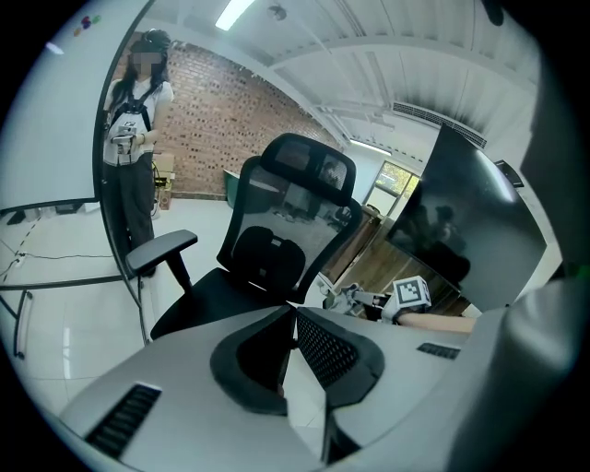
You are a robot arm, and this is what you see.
depth of the chair at column 276, row 249: 23.2 inches
estimated 3D distance, point column 342, row 198 to the chair at column 276, row 249: 13.2 inches
Euclidean point column 290, row 280–point column 267, row 129: 107.2 inches
depth to point column 322, row 163: 18.5 inches
